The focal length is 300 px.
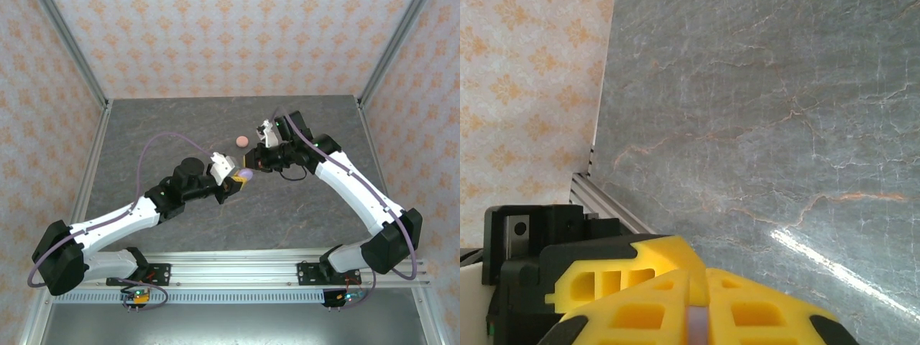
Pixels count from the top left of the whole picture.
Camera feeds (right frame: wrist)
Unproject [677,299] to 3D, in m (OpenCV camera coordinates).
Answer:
(-0.003, 0.030, 0.071)

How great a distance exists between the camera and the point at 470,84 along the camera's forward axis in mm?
559

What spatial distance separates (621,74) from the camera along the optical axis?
580mm

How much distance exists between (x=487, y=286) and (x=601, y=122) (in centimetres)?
53.9

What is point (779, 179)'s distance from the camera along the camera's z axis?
34.0 cm

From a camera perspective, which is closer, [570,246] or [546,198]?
[570,246]

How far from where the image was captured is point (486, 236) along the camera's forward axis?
0.14 m

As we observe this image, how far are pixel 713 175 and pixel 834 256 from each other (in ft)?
0.59

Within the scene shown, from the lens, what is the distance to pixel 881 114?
264mm

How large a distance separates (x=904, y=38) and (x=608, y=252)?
11.45 inches

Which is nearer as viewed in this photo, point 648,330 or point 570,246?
point 648,330

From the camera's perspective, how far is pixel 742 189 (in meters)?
0.38

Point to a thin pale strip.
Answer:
(697,330)

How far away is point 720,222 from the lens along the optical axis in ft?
1.34

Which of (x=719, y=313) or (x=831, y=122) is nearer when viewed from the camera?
(x=719, y=313)

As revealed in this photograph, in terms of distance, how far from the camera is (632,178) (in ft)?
1.84

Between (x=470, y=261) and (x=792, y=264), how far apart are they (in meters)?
0.29

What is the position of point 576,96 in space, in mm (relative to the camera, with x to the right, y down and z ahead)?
(-261, -175, 695)
